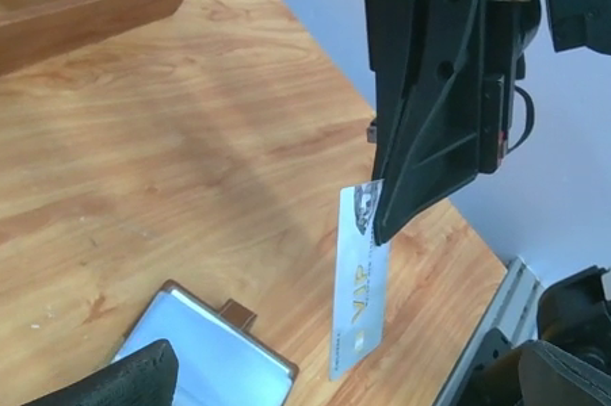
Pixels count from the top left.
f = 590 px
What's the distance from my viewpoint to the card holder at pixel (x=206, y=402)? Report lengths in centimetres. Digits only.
32.5

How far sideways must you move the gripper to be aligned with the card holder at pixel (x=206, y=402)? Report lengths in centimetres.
left: 8.2

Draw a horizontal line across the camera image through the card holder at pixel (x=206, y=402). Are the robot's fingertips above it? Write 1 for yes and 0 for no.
1

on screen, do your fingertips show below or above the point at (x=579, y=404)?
above

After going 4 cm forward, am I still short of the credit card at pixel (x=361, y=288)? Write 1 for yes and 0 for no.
1

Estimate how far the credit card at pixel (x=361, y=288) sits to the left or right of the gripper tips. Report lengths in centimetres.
right: 0.3

